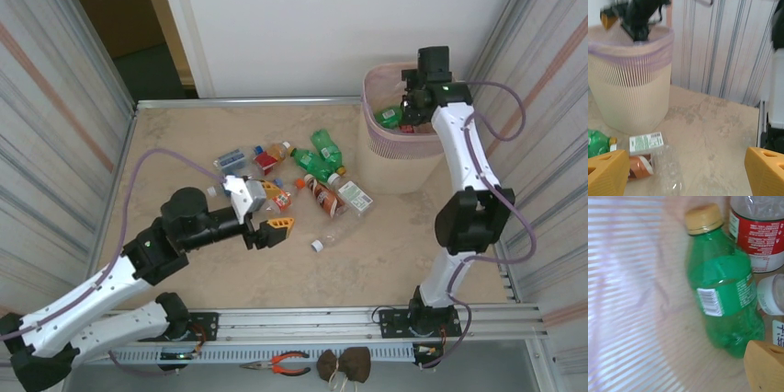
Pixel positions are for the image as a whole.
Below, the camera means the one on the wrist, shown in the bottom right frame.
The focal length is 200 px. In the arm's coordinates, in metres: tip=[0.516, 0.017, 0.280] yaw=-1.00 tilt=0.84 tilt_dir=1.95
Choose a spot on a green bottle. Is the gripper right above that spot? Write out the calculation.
Green bottle: pixel (724, 299)
Where the gripper would land: (776, 280)
Gap right in the image ≈ -0.024 m
Gap up in the image ≈ -0.012 m
Image right, in the arm's axes = (cos(yaw), sin(yaw)) = (cos(-1.00), sin(-1.00)) = (0.540, -0.841)
Image up, in the arm's axes = (-sin(yaw), cos(yaw)) = (0.841, 0.540)
Move = gap right * image right + gap up * image up = -0.024 * (0.540, -0.841) + (-0.012) * (0.841, 0.540) = (-0.023, 0.014) m
New position = tip + move = (0.516, 0.017) + (-0.023, 0.014) = (0.493, 0.031) m
Distance to move = sqrt((-0.023)^2 + 0.014^2) = 0.027 m
Lined up (within 0.02 m)? 0.027 >= 0.02, so no
